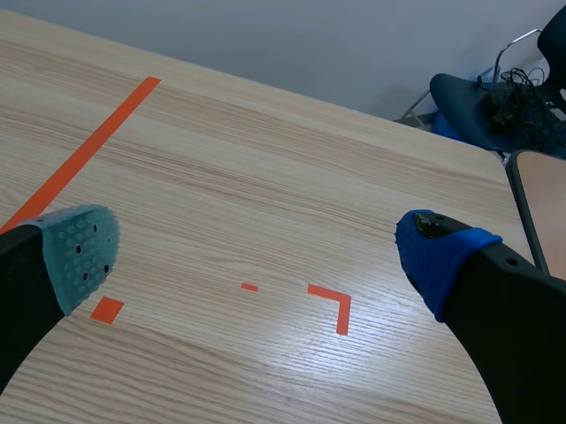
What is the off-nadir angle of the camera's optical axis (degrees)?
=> 40 deg
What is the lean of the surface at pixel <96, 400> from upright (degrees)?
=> 90 deg
